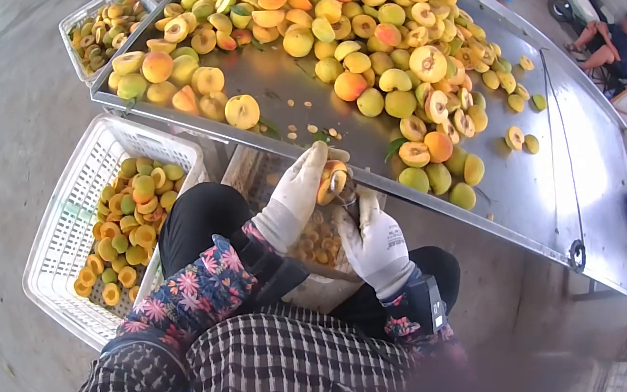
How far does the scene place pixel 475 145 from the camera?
24.32 inches

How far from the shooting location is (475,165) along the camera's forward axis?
532 mm

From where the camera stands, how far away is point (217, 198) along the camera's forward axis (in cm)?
42.4

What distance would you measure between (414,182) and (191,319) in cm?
43.2

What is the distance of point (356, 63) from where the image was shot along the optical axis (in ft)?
1.794

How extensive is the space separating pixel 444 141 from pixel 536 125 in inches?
19.41

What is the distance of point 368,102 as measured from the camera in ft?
1.824

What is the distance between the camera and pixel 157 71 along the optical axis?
43.6 centimetres

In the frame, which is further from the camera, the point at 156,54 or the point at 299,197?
the point at 156,54

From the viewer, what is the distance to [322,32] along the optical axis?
542 millimetres

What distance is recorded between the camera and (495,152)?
624 mm

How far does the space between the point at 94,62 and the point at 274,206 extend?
902 millimetres

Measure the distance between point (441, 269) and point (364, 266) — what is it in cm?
19.4

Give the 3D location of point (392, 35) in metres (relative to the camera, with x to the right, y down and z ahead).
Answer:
(0.172, -0.341, 0.543)

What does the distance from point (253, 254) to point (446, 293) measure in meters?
0.340

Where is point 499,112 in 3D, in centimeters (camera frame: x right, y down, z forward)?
(53.3, -23.8, 68.6)

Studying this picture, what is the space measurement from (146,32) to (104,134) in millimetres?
313

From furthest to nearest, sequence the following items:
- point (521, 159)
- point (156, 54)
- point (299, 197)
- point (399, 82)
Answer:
point (521, 159) > point (399, 82) > point (156, 54) > point (299, 197)

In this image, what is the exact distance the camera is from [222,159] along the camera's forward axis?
0.693 meters

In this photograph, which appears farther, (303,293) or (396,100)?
(303,293)

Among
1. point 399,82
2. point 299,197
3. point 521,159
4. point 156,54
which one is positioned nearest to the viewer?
point 299,197

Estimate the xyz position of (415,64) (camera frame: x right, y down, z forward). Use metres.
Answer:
(0.215, -0.273, 0.539)

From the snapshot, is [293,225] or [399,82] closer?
[293,225]
